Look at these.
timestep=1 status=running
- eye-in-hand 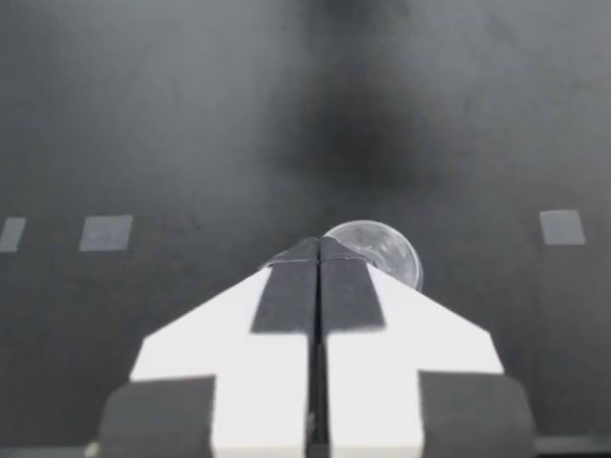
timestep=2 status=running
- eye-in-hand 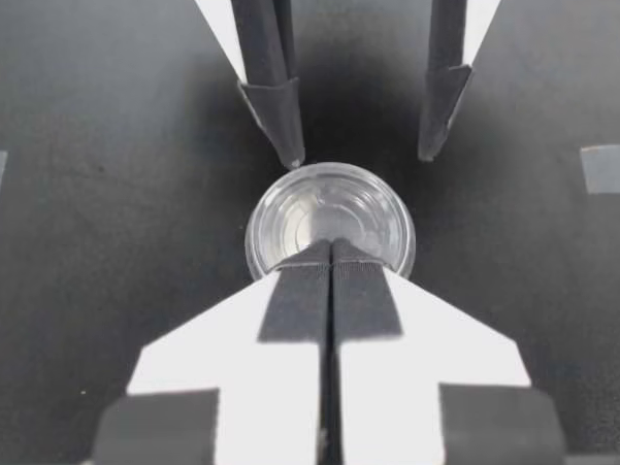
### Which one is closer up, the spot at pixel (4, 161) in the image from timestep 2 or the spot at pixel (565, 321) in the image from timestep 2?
spot at pixel (565, 321) in the image from timestep 2

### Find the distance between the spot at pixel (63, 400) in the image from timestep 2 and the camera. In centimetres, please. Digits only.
19.5

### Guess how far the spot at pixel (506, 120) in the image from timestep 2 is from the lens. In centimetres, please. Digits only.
22.3

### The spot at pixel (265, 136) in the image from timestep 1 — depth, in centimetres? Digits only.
31.5

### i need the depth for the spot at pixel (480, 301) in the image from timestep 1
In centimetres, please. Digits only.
26.6

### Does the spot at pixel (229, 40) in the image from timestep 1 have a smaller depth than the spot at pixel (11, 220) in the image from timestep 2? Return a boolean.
false

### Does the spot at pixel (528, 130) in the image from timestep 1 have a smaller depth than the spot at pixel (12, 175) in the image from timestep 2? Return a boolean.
false

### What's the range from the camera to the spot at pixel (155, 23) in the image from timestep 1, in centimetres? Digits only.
36.0

